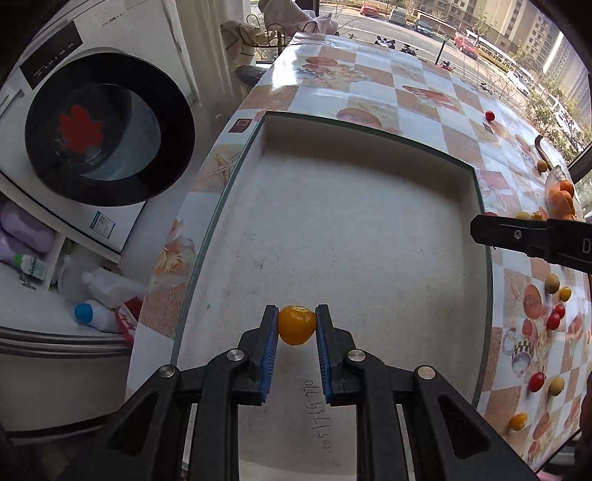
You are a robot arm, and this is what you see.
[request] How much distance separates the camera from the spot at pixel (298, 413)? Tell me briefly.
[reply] Roughly 12.9 cm from the viewpoint.
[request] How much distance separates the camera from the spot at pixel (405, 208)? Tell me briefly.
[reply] Roughly 18.1 cm from the viewpoint.
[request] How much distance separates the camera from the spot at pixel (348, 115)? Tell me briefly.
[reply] Roughly 22.4 cm from the viewpoint.
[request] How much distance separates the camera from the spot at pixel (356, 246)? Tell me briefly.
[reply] Roughly 16.8 cm from the viewpoint.
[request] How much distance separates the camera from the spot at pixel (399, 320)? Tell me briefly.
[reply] Roughly 15.0 cm from the viewpoint.
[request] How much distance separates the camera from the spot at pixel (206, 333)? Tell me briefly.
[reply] Roughly 14.8 cm from the viewpoint.
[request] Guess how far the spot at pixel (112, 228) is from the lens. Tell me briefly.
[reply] Depth: 63.1 cm.
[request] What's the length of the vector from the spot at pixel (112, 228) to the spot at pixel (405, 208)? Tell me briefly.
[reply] ~89.7 cm
